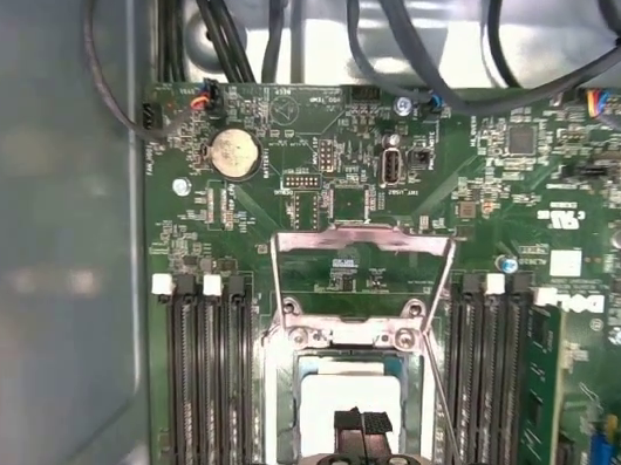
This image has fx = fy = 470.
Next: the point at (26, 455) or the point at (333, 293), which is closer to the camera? point at (26, 455)
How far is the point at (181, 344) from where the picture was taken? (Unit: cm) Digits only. 20.8
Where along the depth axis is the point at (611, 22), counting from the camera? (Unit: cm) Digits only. 18.5
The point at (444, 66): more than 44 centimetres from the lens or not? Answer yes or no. no
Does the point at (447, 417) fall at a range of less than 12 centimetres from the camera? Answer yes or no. no
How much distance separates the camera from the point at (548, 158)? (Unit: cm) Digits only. 19.9
